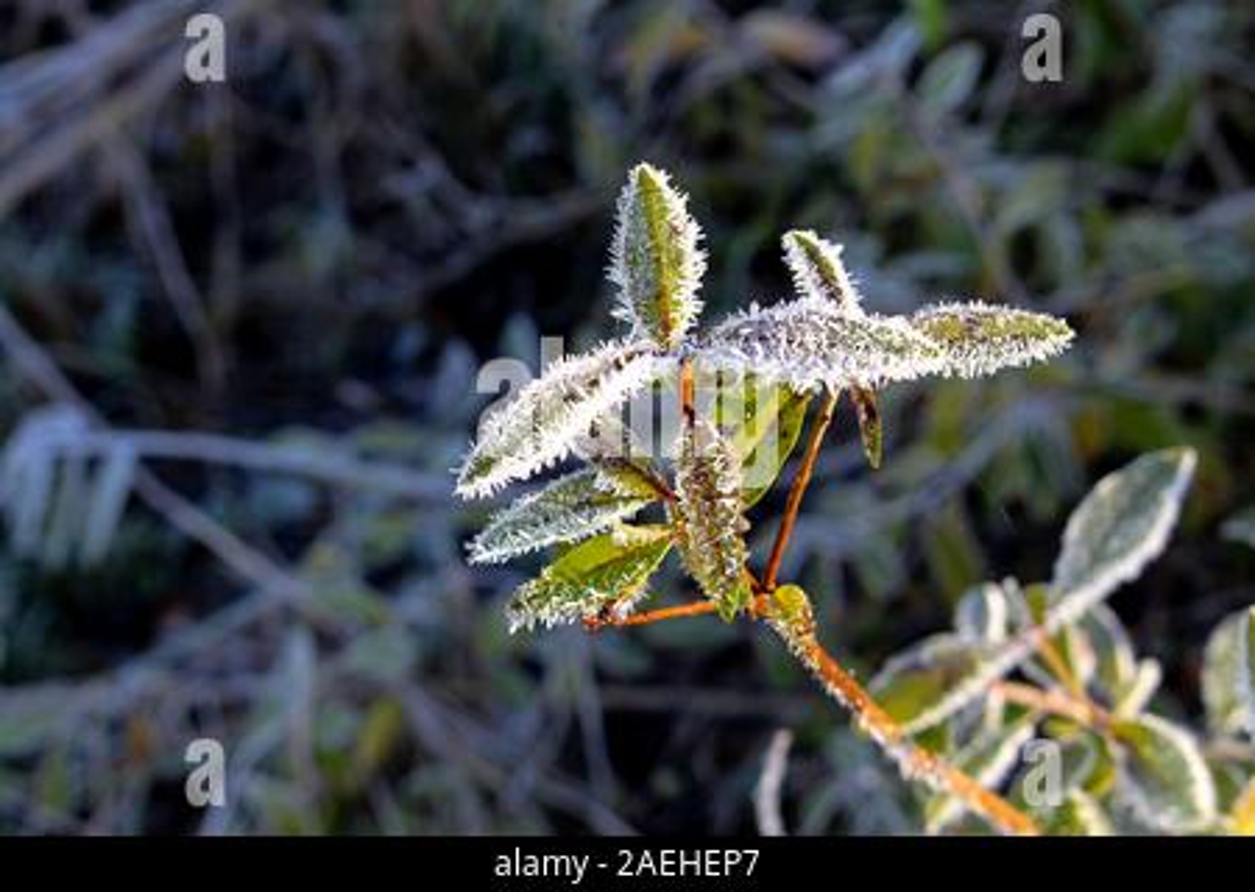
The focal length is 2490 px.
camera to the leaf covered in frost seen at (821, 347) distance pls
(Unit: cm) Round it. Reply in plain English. The camera is separated from the leaf covered in frost seen at (821, 347) by 35 cm.
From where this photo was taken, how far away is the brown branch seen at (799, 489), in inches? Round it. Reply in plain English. Looking through the camera, the brown branch seen at (799, 489) is about 15 in away.
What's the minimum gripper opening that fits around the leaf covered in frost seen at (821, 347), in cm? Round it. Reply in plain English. To grasp the leaf covered in frost seen at (821, 347), the gripper must open about 1 cm.
